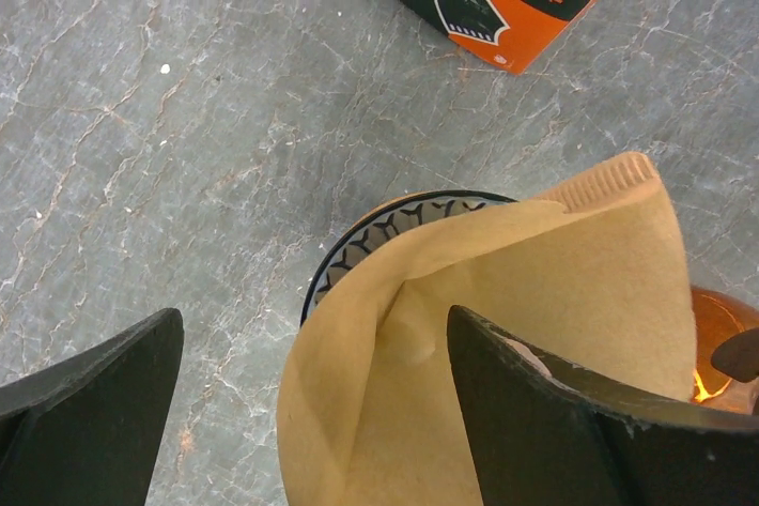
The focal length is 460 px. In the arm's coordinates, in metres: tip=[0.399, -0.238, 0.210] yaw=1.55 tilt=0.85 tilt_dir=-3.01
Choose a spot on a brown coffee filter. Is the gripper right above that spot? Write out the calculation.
Brown coffee filter: at (520, 310)
Going straight down, the gripper lands at: (358, 272)
Gap right in the picture ≈ 0.065 m
Gap up in the picture ≈ 0.002 m
Picture right, in the arm's axes = (cos(yaw), sin(yaw)) = (cos(1.55), sin(1.55)) = (0.021, 1.000)
Picture up, in the arm's axes = (-sin(yaw), cos(yaw)) = (-1.000, 0.021)
Move = gap right × picture right + gap up × picture up = 0.065 × (0.021, 1.000) + 0.002 × (-1.000, 0.021) = (-0.001, 0.065) m
New position = tip + move = (0.399, -0.238) + (-0.001, 0.065) = (0.398, -0.173) m
Distance to move = √((-0.001)² + 0.065²) = 0.065 m
Lined up (within 0.02 m)? 0.065 ≥ 0.02, so no
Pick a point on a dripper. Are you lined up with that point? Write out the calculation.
Dripper: at (372, 230)
Going straight down, the gripper lands at: (358, 272)
Gap right in the picture ≈ 0.019 m
Gap up in the picture ≈ 0.027 m
Picture right, in the arm's axes = (cos(yaw), sin(yaw)) = (cos(1.55), sin(1.55)) = (0.021, 1.000)
Picture up, in the arm's axes = (-sin(yaw), cos(yaw)) = (-1.000, 0.021)
Move = gap right × picture right + gap up × picture up = 0.019 × (0.021, 1.000) + 0.027 × (-1.000, 0.021) = (-0.027, 0.020) m
New position = tip + move = (0.399, -0.238) + (-0.027, 0.020) = (0.372, -0.218) m
Distance to move = √((-0.027)² + 0.020²) = 0.034 m
Lined up (within 0.02 m)? 0.034 ≥ 0.02, so no
